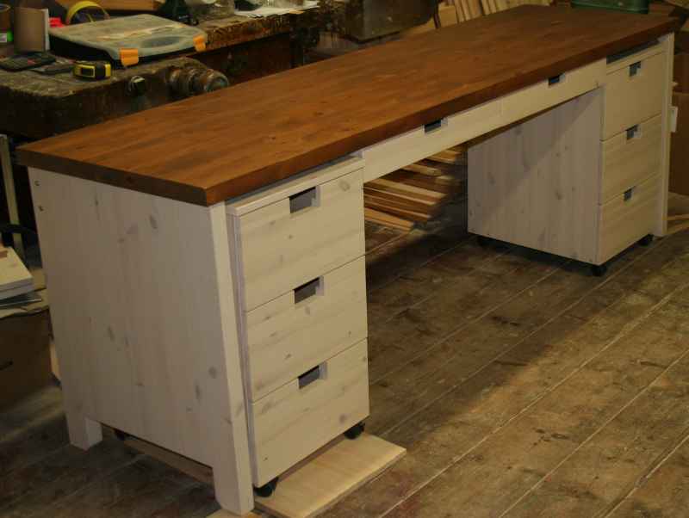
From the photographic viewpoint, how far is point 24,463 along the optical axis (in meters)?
2.61

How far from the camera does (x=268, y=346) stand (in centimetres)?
224

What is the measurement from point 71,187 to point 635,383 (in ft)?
5.17

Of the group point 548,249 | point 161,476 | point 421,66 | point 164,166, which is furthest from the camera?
point 548,249

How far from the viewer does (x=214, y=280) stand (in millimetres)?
2096

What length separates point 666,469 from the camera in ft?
8.16

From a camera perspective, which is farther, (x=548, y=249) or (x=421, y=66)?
(x=548, y=249)

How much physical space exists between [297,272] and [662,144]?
190 centimetres

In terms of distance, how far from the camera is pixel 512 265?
369 cm

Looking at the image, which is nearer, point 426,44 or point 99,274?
point 99,274

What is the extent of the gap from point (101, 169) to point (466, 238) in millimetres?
1992

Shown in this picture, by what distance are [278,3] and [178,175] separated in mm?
1760

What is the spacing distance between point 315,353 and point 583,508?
68 centimetres

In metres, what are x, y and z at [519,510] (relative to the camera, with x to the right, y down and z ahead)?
(0.39, 0.56, 2.35)

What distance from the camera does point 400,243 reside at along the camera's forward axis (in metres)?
3.90

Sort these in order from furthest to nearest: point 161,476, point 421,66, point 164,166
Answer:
1. point 421,66
2. point 161,476
3. point 164,166

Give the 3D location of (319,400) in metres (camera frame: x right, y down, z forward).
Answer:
(-0.06, 0.32, 2.42)

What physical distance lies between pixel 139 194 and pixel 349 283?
0.53 m

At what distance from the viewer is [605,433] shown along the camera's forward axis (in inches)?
104

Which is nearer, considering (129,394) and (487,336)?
(129,394)

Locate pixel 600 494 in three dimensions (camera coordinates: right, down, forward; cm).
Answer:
(58, 53, 240)

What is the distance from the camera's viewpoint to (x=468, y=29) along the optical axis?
350cm

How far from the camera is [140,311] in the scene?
228 cm
